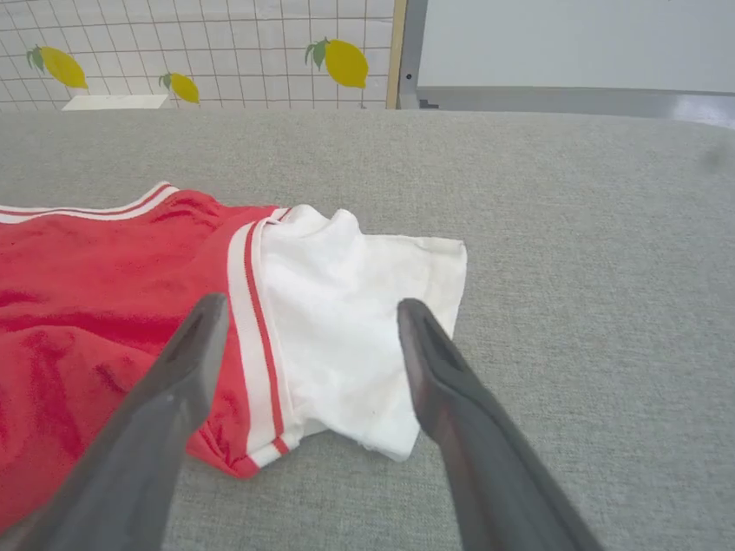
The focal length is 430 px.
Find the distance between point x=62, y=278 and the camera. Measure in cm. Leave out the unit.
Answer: 18.8
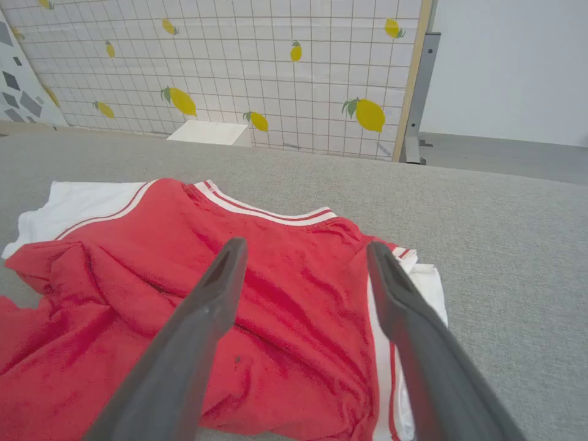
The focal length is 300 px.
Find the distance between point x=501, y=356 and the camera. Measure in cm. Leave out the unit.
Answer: 19.8
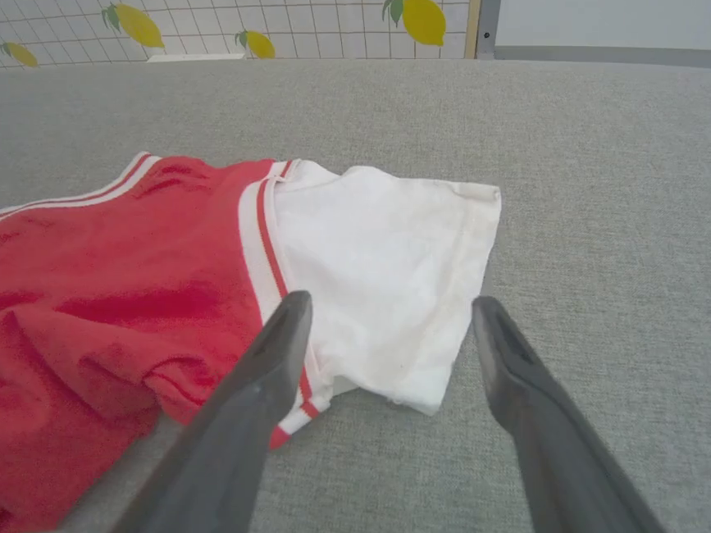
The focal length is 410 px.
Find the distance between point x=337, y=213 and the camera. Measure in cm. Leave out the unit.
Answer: 20.1
